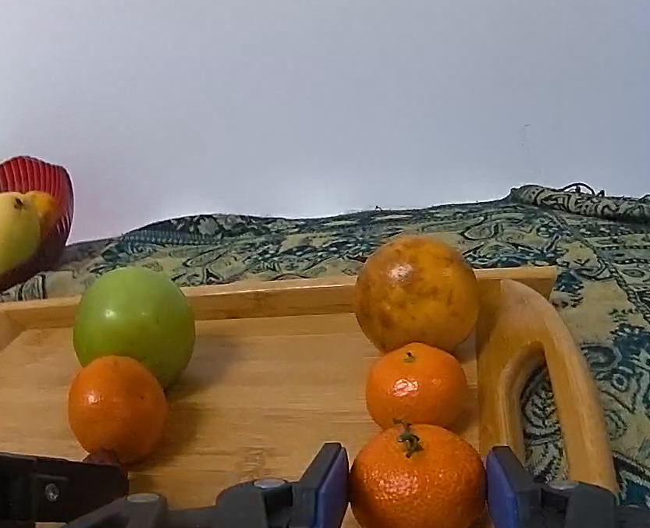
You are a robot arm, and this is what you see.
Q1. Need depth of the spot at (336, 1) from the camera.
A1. It's roughly 58.6 cm from the lens.

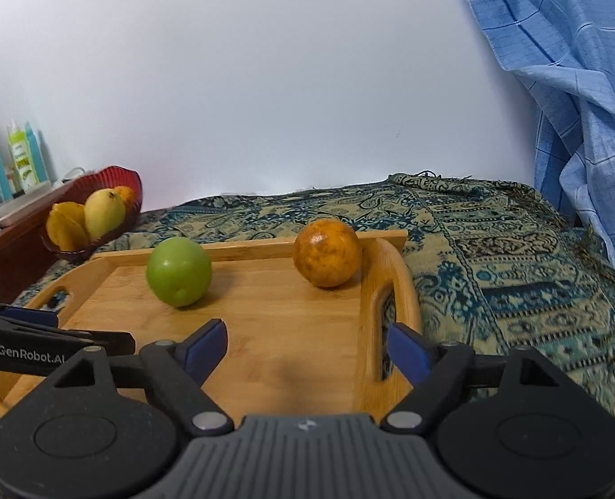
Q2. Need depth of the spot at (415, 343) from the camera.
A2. It's roughly 10.5 cm from the lens.

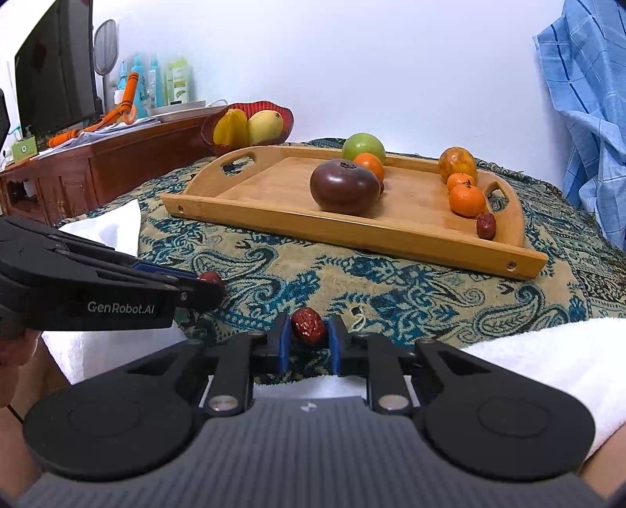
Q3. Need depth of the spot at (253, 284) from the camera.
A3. It's roughly 22.0 cm from the lens.

